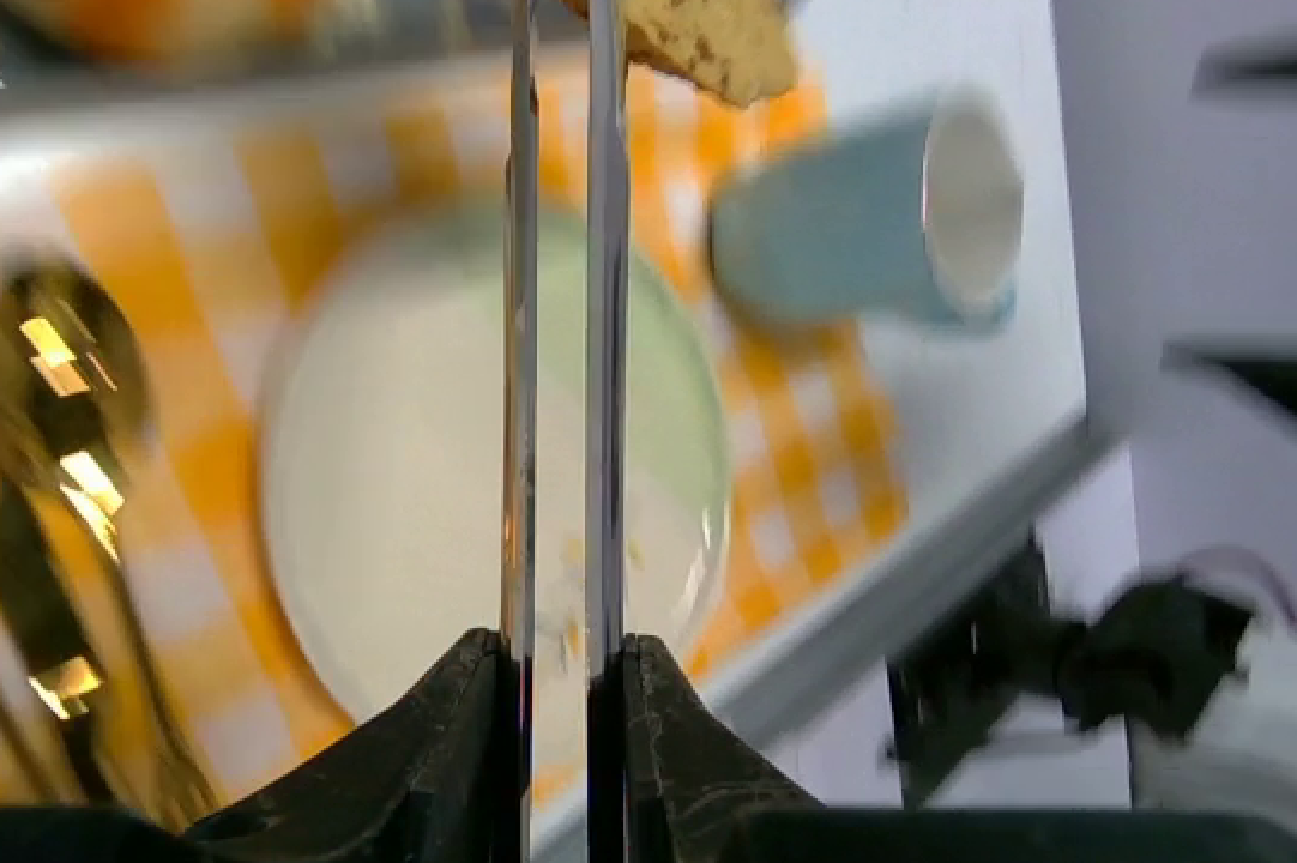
(1) Quick one: is the cup under 30 mm wide?
Solution: no
(2) How long is the cup in millimetres?
Solution: 127 mm
(3) Depth reading at the cut slice in millimetres?
Solution: 209 mm
(4) How much distance separates the camera from the cup in millimetres?
Solution: 341 mm
